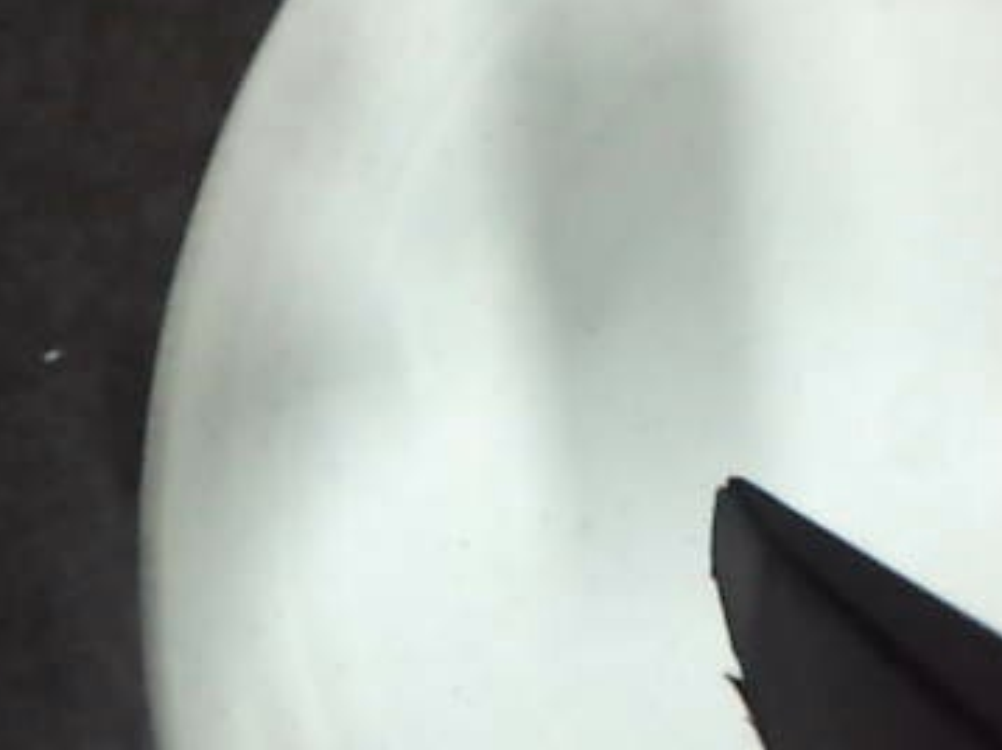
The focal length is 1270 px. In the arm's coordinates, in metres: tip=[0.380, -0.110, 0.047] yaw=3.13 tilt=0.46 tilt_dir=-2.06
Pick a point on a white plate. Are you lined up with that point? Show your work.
White plate: at (762, 104)
Going straight down, the gripper lands at: (317, 500)
Offset right in the image ≈ 0.058 m
Offset up in the image ≈ 0.045 m
Image right, in the arm's axes = (cos(yaw), sin(yaw)) = (cos(3.13), sin(3.13)) = (-1.000, 0.012)
Image up, in the arm's axes = (-sin(yaw), cos(yaw)) = (-0.012, -1.000)
Move = offset right * image right + offset up * image up = 0.058 * (-1.000, 0.012) + 0.045 * (-0.012, -1.000) = (-0.059, -0.044) m
New position = tip + move = (0.380, -0.110) + (-0.059, -0.044) = (0.321, -0.154) m
Distance to move = sqrt((-0.059)^2 + (-0.044)^2) = 0.074 m
Lined up (within 0.02 m)? 0.074 >= 0.02, so no
